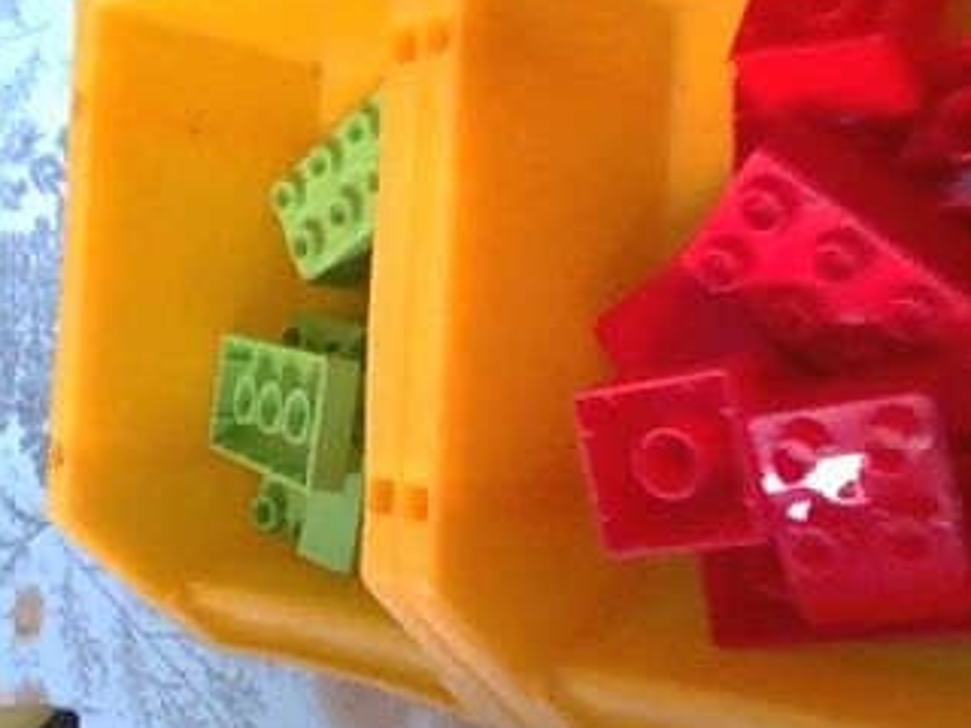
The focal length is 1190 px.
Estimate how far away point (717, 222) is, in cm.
22.4
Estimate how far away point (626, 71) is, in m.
0.267
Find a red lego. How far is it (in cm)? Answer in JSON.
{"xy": [669, 468], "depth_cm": 21.7}
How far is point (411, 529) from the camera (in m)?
0.223
